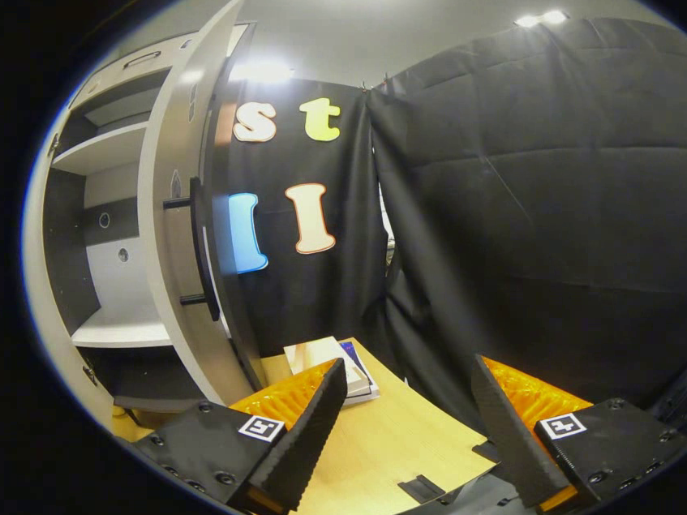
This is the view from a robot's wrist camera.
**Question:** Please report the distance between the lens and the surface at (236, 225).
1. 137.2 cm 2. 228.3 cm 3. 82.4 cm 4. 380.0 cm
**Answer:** 3

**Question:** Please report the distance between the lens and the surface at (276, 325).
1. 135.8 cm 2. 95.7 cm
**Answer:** 2

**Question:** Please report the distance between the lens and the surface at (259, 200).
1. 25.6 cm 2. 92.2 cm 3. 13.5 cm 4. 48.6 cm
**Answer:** 2

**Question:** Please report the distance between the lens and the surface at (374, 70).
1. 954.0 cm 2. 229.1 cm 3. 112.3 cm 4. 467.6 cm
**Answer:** 3

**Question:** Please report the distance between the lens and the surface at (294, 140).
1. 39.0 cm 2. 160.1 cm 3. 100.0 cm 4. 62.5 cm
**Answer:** 3

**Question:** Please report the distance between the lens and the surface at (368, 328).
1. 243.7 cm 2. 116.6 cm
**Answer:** 2

